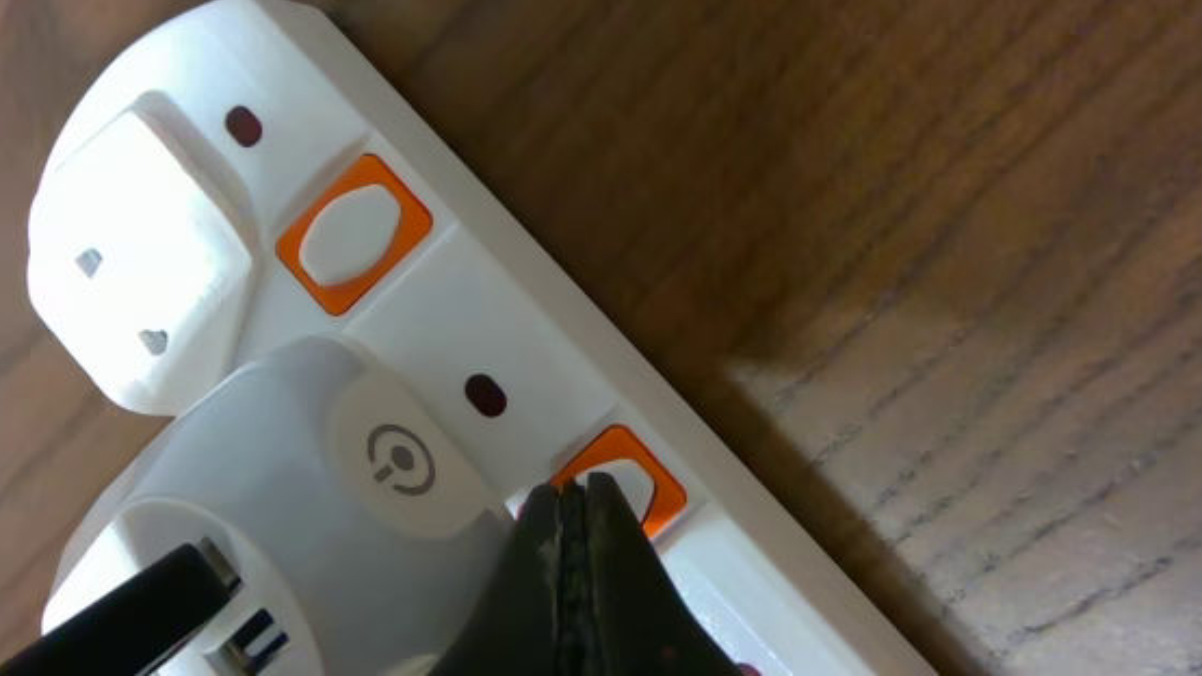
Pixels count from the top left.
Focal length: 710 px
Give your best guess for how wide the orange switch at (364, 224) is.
approximately 0.021m
